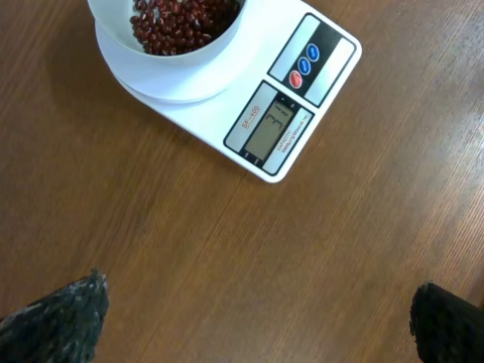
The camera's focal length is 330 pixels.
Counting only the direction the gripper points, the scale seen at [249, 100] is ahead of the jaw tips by 22.0 centimetres.
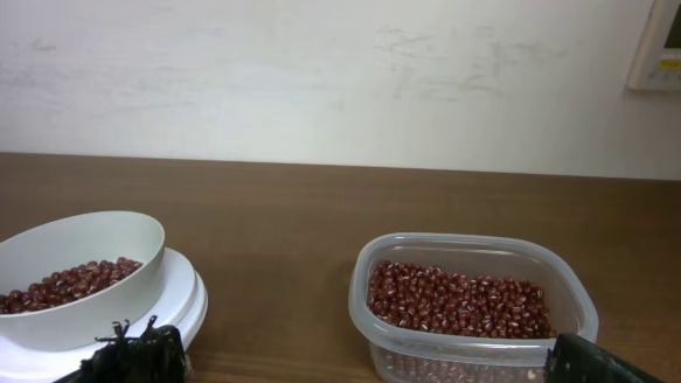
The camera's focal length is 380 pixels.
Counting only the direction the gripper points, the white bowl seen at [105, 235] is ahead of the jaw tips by 21.0 centimetres.
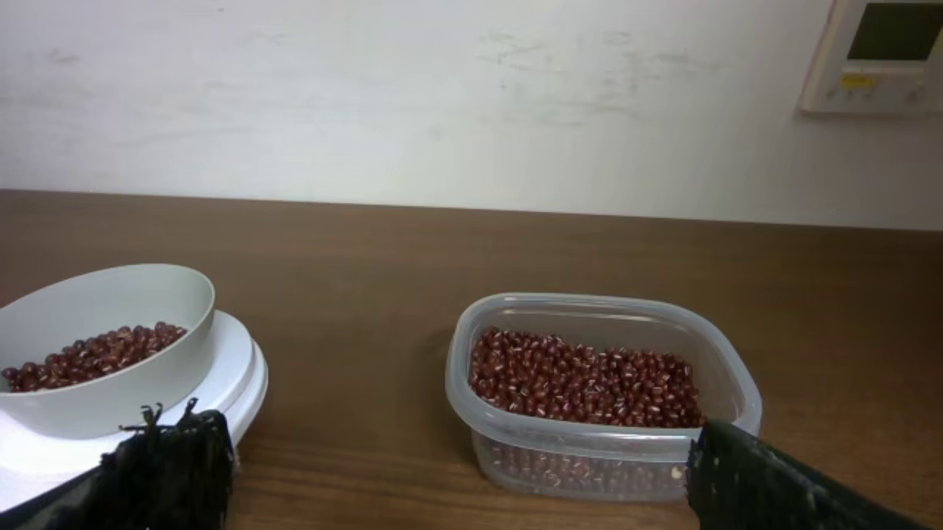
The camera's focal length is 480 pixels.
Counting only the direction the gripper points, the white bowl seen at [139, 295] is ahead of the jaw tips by 21.2 centimetres.
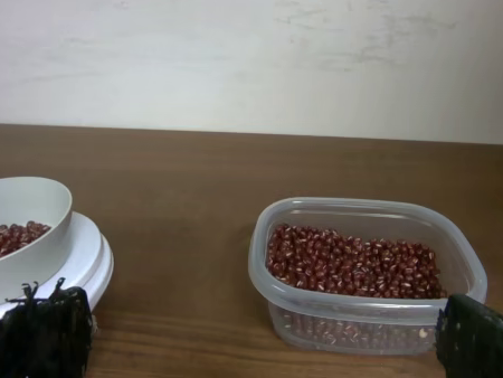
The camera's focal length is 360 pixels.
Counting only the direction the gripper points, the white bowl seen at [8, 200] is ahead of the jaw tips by 20.8 centimetres.
